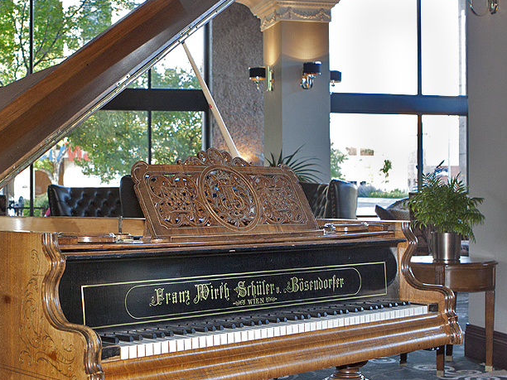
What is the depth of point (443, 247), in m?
4.328
